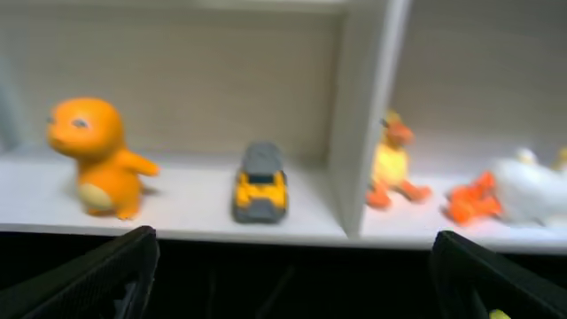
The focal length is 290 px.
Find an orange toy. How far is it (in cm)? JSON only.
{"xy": [85, 134], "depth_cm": 26.8}
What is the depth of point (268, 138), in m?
0.47
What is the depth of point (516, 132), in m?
0.42
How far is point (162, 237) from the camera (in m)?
0.32
